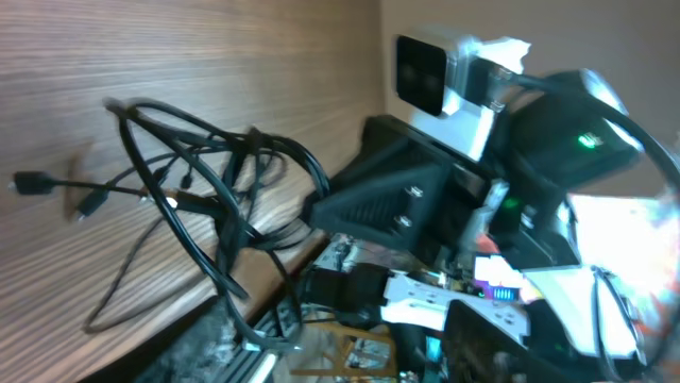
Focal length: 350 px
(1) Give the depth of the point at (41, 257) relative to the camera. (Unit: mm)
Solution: about 261 mm
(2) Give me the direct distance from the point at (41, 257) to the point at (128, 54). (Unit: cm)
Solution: about 18.5 cm
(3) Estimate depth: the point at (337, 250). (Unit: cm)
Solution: about 67.0 cm
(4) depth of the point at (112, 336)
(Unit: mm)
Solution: about 314 mm
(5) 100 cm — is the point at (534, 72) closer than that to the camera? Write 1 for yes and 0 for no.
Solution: 1
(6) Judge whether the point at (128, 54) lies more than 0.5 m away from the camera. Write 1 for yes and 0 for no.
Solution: 0
